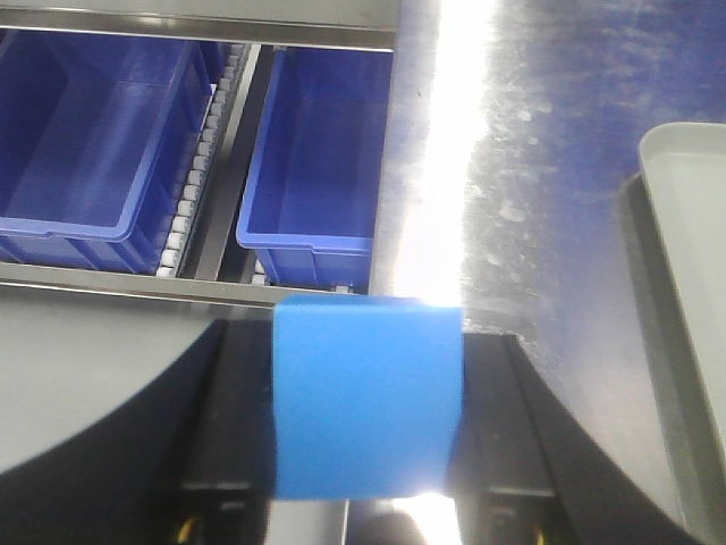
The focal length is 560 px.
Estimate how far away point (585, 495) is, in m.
0.070
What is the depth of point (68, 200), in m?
0.960
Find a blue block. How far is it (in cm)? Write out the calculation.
Pixel: (370, 399)
Edge pixels: (368, 296), (368, 499)
Apparent size = 499 - 296 = 203 px
Real size ≈ 3.7 cm
Distance = focal length * real size / apparent size = 560 * 3.7 / 203 = 10.2 cm
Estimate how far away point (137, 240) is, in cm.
83.4
